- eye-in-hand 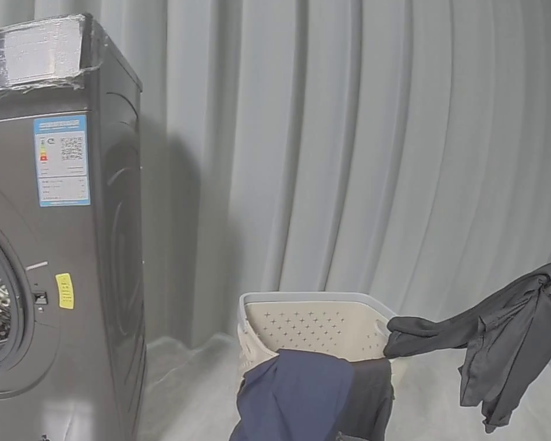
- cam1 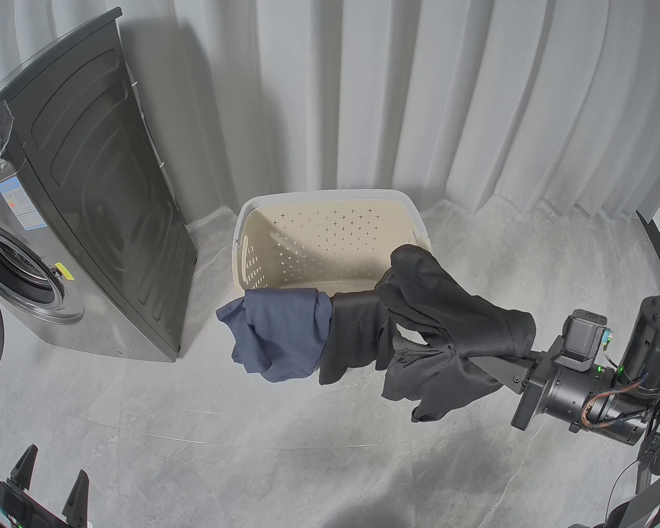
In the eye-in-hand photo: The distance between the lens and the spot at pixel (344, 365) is 52.8 cm.
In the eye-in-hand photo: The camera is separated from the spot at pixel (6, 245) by 31.5 cm.
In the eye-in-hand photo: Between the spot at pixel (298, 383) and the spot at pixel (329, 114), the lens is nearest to the spot at pixel (298, 383).
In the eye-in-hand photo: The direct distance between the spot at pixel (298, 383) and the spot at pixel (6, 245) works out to 52.3 cm.
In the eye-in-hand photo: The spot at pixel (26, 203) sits 30.8 cm from the camera.
